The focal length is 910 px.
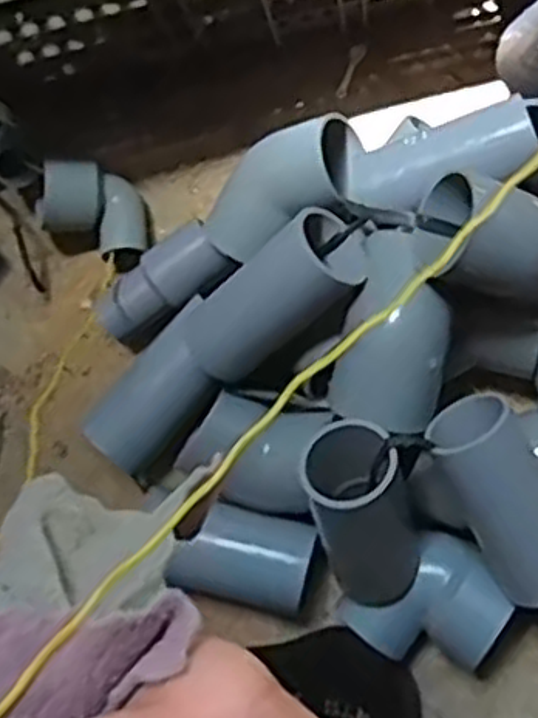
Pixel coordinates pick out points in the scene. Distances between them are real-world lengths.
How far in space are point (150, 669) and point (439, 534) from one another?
1.207ft

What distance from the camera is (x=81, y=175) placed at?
0.672 m

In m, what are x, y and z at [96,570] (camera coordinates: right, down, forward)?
(-0.058, 0.070, 0.353)

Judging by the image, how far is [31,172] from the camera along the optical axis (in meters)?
0.684

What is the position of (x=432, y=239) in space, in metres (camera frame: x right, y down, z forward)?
(0.101, -0.074, 0.556)

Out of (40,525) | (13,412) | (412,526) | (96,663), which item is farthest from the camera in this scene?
(13,412)

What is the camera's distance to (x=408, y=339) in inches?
21.53

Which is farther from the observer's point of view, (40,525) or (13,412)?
(13,412)

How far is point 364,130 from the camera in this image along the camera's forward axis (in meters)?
0.662

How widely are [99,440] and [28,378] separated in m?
0.102

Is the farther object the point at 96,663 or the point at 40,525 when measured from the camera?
the point at 40,525

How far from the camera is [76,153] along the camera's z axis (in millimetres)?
711

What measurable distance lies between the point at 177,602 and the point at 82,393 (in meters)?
0.429

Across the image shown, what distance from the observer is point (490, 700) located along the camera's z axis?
0.651 m

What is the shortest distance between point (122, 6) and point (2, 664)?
413 millimetres

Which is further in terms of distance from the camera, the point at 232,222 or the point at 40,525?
the point at 232,222

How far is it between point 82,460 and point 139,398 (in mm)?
100

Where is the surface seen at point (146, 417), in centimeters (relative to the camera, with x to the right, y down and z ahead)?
(-7.7, 3.3, 63.0)

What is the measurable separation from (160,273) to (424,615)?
290 millimetres

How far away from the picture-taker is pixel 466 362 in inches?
24.11

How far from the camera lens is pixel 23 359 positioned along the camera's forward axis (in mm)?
722

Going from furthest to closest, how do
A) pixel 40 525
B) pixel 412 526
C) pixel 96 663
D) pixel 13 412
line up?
pixel 13 412 > pixel 412 526 > pixel 40 525 > pixel 96 663

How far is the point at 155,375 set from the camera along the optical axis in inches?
24.85
